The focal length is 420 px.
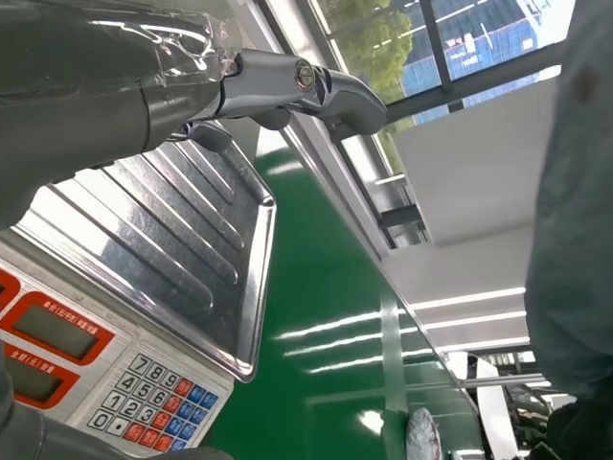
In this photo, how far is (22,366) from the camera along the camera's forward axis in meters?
0.230

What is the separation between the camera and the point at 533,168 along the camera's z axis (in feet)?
9.505

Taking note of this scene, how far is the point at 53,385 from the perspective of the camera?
0.245 metres

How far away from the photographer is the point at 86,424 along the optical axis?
0.263 meters

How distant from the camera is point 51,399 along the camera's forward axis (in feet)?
0.803

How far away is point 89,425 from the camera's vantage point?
0.264m
